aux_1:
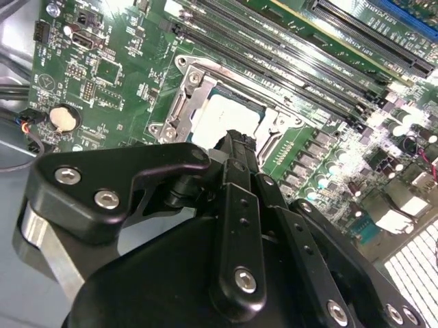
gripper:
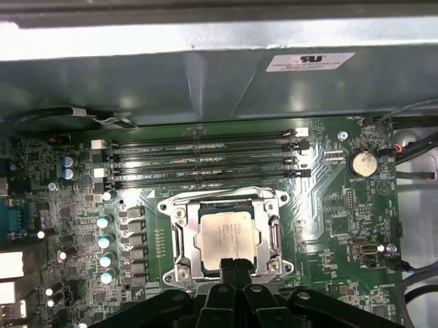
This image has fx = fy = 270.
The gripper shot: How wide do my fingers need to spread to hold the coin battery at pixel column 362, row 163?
24 mm
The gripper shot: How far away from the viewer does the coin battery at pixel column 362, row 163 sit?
213 mm
